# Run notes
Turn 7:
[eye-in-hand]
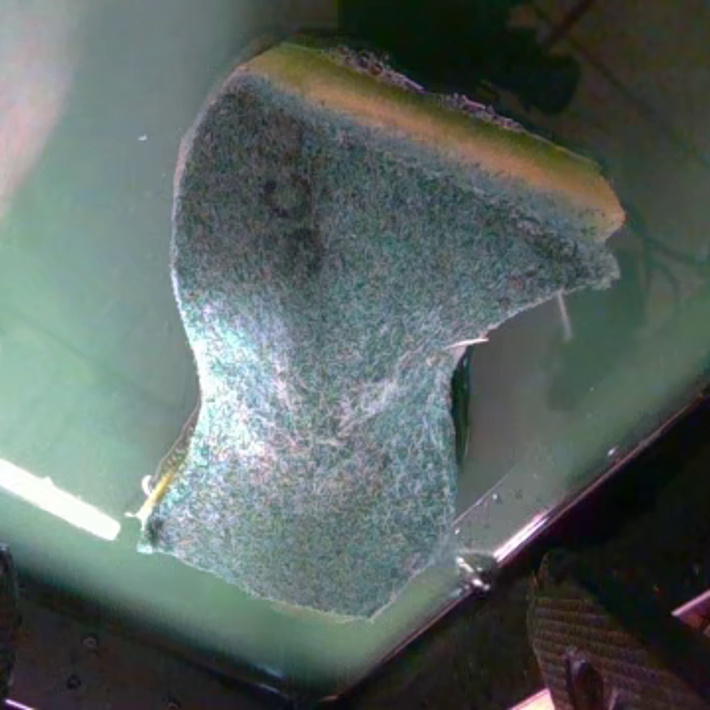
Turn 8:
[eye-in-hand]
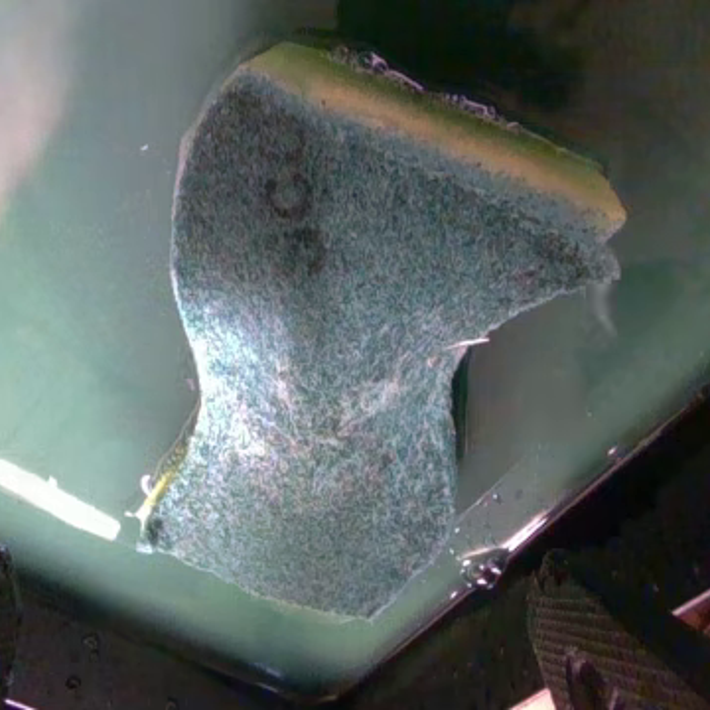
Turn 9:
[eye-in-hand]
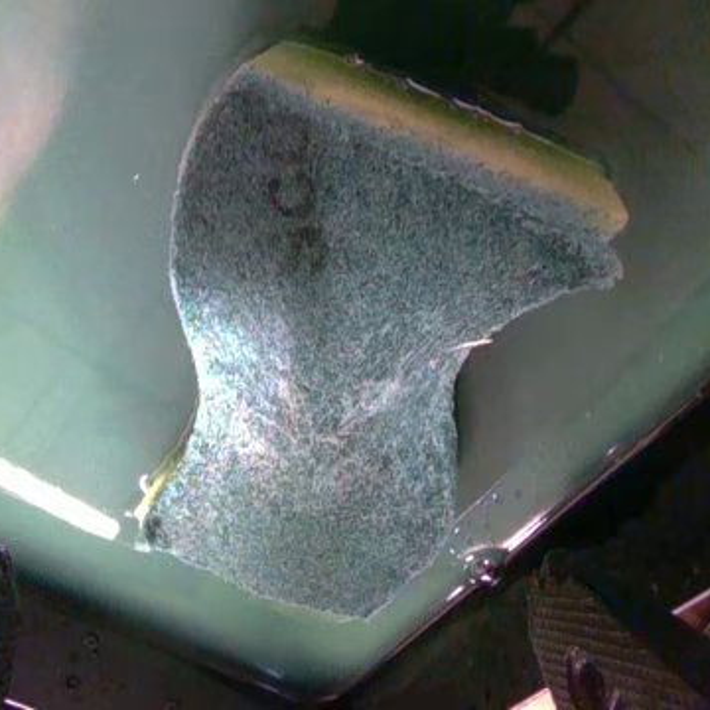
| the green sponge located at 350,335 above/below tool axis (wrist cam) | Up by 2.8 centimeters. |
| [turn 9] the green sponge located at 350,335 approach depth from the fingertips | 2.8 centimeters. |
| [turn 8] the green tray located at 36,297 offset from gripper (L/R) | Left by 5.5 centimeters. |
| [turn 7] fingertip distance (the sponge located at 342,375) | 3.5 centimeters. |
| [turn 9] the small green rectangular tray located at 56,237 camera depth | 14.0 centimeters. |
